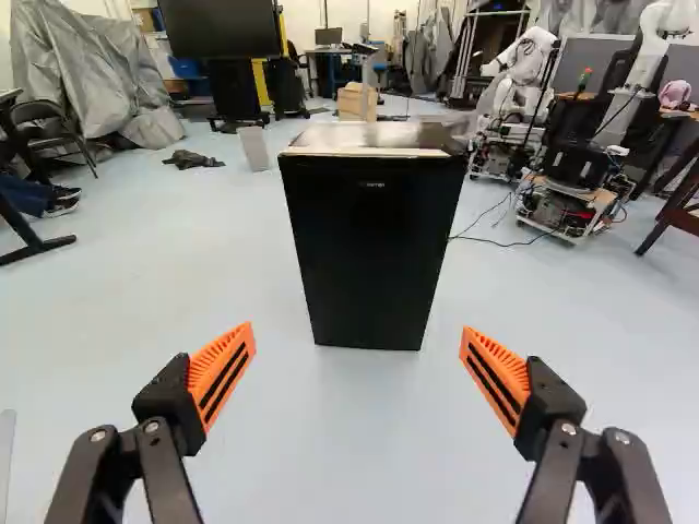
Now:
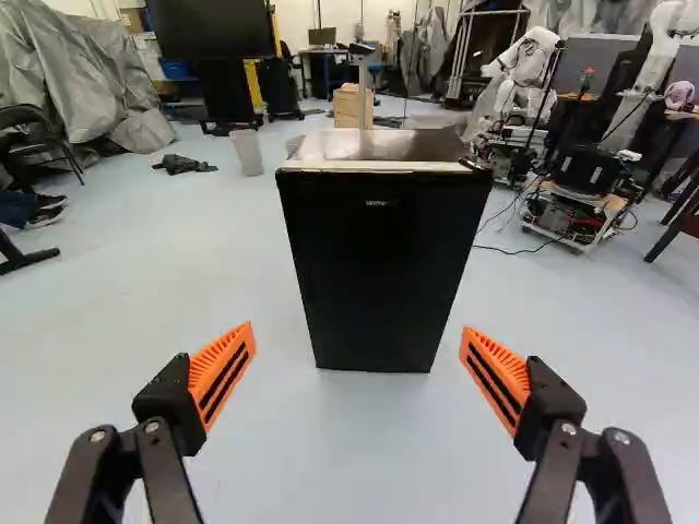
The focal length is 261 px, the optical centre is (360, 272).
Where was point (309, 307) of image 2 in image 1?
[309, 285]
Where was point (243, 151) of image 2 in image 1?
[249, 147]
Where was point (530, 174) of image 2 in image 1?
[524, 169]
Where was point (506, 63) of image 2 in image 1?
[504, 63]
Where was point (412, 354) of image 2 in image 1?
[403, 332]
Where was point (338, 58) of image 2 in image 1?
[343, 58]
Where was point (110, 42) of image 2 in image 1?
[124, 41]
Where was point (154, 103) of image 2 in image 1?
[165, 100]
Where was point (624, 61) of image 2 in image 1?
[619, 61]
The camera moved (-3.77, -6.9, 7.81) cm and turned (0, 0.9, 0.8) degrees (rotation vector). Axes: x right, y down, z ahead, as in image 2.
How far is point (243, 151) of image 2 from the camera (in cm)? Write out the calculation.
In image 1: (249, 147)
Lens distortion: small
With the camera's turn undone = (249, 147) rotated by (0, -0.9, -0.8) degrees = (242, 148)
Parallax in y = 148 - 151 = -3 px, too small to triangulate
Depth by eye ≈ 251.5 cm
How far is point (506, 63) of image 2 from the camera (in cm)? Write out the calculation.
In image 1: (504, 63)
Lens distortion: small
With the camera's turn undone = (504, 63) rotated by (0, -0.9, -0.8) degrees = (496, 63)
Parallax in x = 496 - 506 = -10 px
Pixels from centre = 496 - 360 = 136 px
Depth = (focal length × move right - pixels from centre × move ahead) / parallax = (261 × (-3.77) - 136 × 7.81) / (-10) = (-983.97 - 1062.16) / (-10) = -2046.13 / (-10) = 204.6 cm
